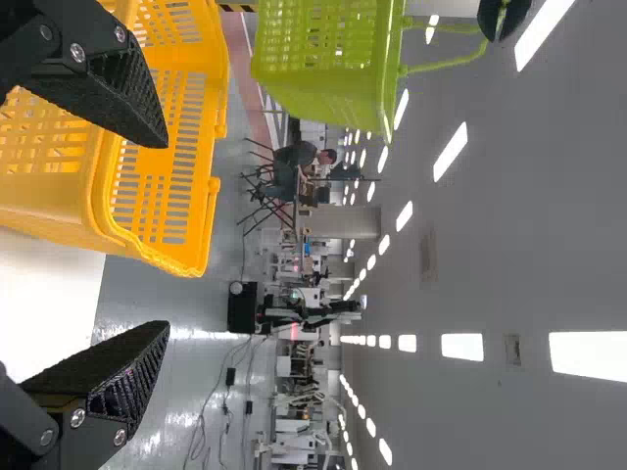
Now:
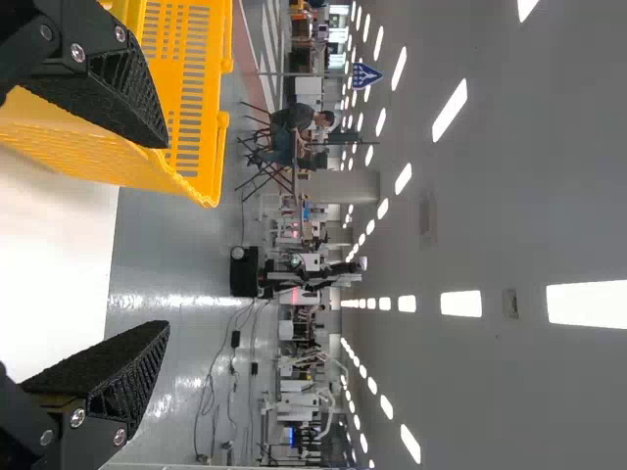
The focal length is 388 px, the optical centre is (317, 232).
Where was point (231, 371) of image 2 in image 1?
[225, 411]
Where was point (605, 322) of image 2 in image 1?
[612, 374]
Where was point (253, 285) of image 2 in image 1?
[250, 321]
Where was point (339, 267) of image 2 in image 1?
[339, 306]
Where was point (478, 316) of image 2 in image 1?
[480, 360]
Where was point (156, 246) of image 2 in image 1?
[152, 282]
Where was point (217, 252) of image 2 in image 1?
[214, 287]
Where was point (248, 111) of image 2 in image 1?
[252, 147]
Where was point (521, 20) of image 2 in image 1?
[519, 69]
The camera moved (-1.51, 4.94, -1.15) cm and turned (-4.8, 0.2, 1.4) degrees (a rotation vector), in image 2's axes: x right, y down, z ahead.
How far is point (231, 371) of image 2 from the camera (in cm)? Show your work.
Match in image 1: (225, 411)
Lens distortion: small
Corrected for the turn = (225, 411) rotated by (4.8, -0.2, -1.4) degrees = (231, 375)
Parallax in y = 375 - 371 = 4 px, too small to triangulate
Depth by eye ≈ 459.5 cm
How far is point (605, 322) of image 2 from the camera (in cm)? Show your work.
Match in image 1: (612, 374)
Lens distortion: small
Corrected for the turn = (612, 374) rotated by (4.8, -0.2, -1.4) degrees = (605, 331)
Parallax in y = 331 - 322 = 9 px, too small to triangulate
Depth by eye ≈ 222.4 cm
